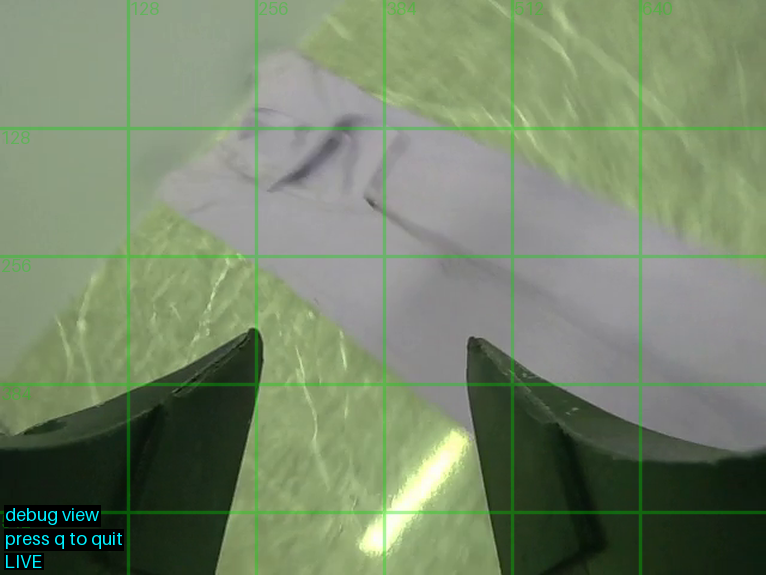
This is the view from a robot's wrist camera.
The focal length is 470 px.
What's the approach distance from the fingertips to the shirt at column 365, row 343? 0.157 m.
